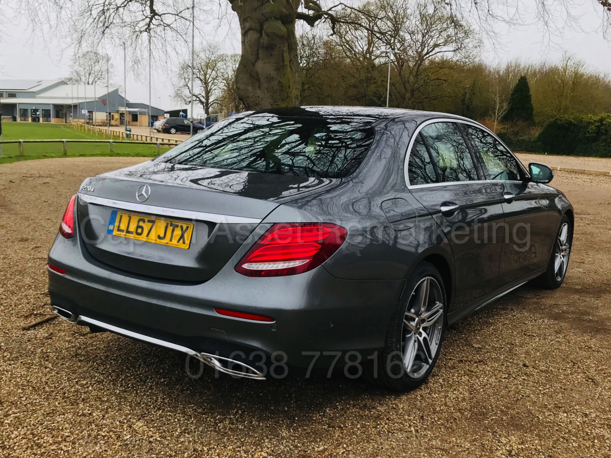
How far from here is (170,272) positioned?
260cm

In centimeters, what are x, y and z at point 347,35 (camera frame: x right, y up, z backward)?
(170, 780, -2319)

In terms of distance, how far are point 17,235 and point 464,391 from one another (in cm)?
592

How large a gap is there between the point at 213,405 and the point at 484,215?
2.06 metres

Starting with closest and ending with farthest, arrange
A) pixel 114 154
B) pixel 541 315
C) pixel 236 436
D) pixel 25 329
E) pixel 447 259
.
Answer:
pixel 236 436 → pixel 447 259 → pixel 25 329 → pixel 541 315 → pixel 114 154

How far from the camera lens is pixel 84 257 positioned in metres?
2.89

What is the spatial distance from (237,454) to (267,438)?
183 mm

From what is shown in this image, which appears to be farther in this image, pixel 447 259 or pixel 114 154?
pixel 114 154

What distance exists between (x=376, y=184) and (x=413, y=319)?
78cm

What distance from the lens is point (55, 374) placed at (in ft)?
10.5

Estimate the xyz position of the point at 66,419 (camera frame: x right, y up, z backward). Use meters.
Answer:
(-1.13, -0.90, -2.72)

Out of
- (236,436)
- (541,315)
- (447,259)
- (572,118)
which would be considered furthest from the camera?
(572,118)

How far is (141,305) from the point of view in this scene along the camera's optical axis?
2611 millimetres

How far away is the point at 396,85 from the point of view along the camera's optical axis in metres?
42.3

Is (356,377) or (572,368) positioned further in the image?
(572,368)

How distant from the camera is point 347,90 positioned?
127ft

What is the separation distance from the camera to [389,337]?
2.86 meters

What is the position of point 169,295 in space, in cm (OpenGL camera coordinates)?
(-60, -30, -255)

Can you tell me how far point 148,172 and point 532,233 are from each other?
3008 mm

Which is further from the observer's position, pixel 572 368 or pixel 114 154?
pixel 114 154

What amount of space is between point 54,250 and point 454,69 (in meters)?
39.6

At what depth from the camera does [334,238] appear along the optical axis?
2.52 m

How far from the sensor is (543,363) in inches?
144
